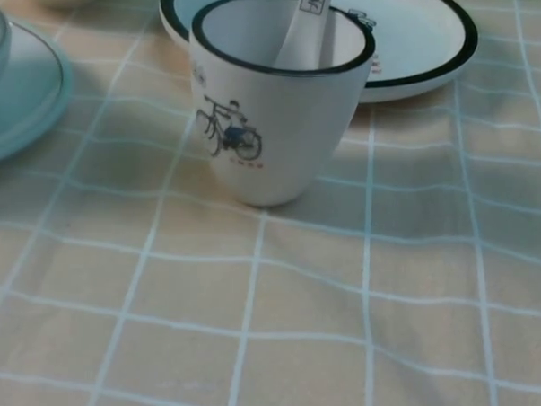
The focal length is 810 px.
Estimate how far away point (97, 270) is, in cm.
33.7
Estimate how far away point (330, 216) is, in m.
0.380
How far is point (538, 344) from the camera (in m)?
0.327
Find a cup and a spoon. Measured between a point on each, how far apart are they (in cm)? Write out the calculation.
Cup: at (273, 111), depth ≈ 32.9 cm
Spoon: at (301, 48), depth ≈ 37.0 cm
Offset in the image plane ≈ 4.0 cm
Depth offset = 37.0 - 32.9 = 4.1 cm
Distance = sqrt(offset in the image plane^2 + depth offset^2) = sqrt(4.0^2 + 4.1^2) = 5.7 cm
